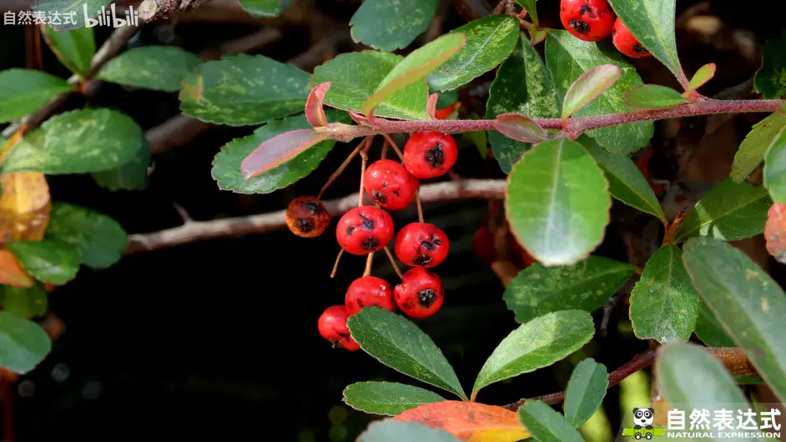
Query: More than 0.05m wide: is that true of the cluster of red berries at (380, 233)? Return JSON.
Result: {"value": false}
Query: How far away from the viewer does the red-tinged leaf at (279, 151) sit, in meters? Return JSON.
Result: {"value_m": 0.10}
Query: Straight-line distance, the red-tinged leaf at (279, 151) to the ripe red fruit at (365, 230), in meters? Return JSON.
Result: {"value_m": 0.02}
